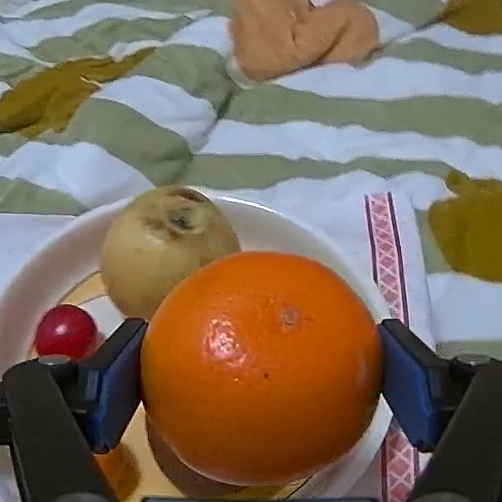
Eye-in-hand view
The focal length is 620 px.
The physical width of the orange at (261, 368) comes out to 50 mm.
